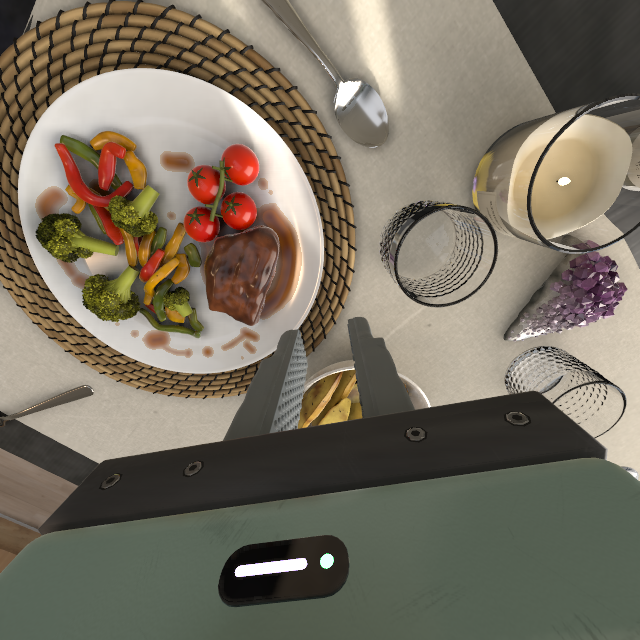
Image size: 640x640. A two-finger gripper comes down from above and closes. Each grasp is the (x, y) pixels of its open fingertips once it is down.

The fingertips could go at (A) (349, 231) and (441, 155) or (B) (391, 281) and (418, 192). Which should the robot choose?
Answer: B

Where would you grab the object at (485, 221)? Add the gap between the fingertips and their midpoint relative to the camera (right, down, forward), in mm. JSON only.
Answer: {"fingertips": [[391, 279], [444, 200]], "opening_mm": 90, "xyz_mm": [98, -79, 307]}

